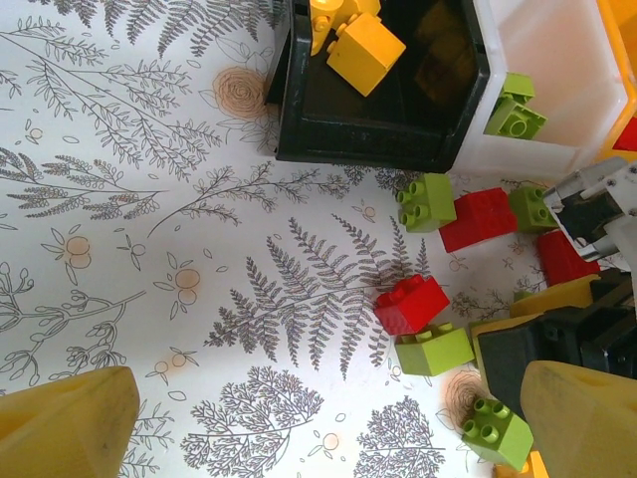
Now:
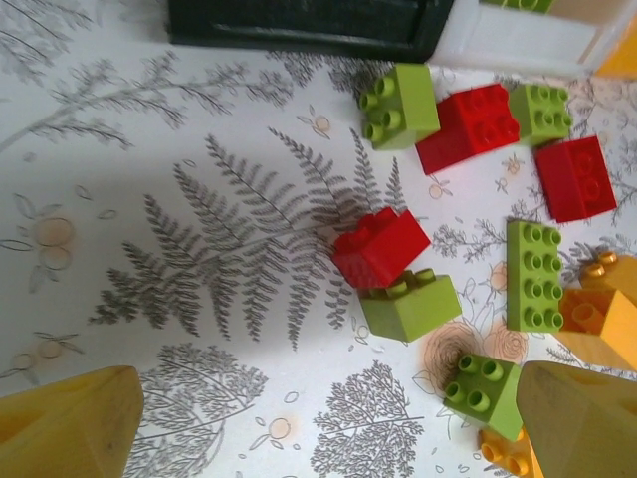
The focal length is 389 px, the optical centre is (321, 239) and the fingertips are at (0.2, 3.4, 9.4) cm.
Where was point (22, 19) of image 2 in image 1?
[182, 141]
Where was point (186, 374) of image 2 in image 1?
[266, 390]
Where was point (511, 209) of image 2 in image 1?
[516, 282]
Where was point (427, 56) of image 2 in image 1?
[447, 168]
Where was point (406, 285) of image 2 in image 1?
[430, 333]
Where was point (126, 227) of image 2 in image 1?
[233, 278]
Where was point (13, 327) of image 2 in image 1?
[157, 342]
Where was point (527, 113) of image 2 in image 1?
[525, 209]
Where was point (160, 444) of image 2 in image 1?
[244, 441]
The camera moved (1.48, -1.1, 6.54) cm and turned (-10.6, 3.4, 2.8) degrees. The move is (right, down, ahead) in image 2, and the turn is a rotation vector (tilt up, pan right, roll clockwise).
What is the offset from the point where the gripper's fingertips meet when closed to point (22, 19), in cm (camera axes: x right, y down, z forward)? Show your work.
Match in image 1: (182, 141)
Lens distortion: small
Corrected for the turn = (182, 141) rotated by (10.6, -3.4, -2.8) degrees = (138, 65)
Shift in x = 138 − 22 = 116 px
Pixels from centre = 138 − 321 = -183 px
Depth = (focal length × move right − pixels from centre × move ahead) / shift = (389 × 1.48 − (-183) × 6.54) / 116 = (575.72 − (-1196.82)) / 116 = 1772.54 / 116 = 15.3 cm
Right of the camera = (x − centre x) × depth / focal length = (22 − 321) × 15.3 / 389 = -11.8 cm
Down from the camera = (y − centre y) × depth / focal length = (19 − 239) × 15.3 / 389 = -8.7 cm
From the fingertips = (right, down, depth) − fingertips = (-11.8, -8.7, 15.3) − (0.2, 3.4, 9.4) = (-12.0, -12.1, 5.9) cm
Would the fingertips close on that exact spot? no
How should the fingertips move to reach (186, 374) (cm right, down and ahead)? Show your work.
Match in image 1: (266, 390)
Lens distortion: small
Corrected for the turn = (266, 390) rotated by (10.6, -3.4, -2.8) degrees = (251, 316)
Shift in x = 251 − 186 = 65 px
Pixels from centre = 251 − 321 = -70 px
Depth = (focal length × move right − pixels from centre × move ahead) / shift = (389 × 1.48 − (-70) × 6.54) / 65 = (575.72 − (-457.8)) / 65 = 1033.52 / 65 = 15.9 cm
Right of the camera = (x − centre x) × depth / focal length = (186 − 321) × 15.9 / 389 = -5.5 cm
Down from the camera = (y − centre y) × depth / focal length = (374 − 239) × 15.9 / 389 = 5.5 cm
From the fingertips = (right, down, depth) − fingertips = (-5.5, 5.5, 15.9) − (0.2, 3.4, 9.4) = (-5.7, 2.1, 6.5) cm
Would the fingertips close on that exact spot? no
